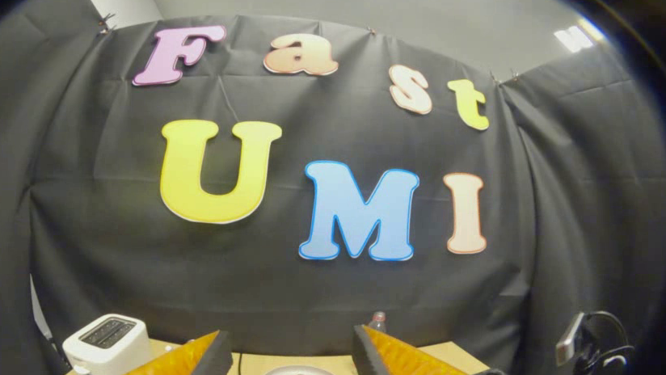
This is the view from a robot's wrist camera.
the point at (311, 285) depth (from camera): 707 millimetres
the point at (500, 195) depth (from camera): 924 millimetres
the point at (96, 353) depth (from camera): 238 millimetres
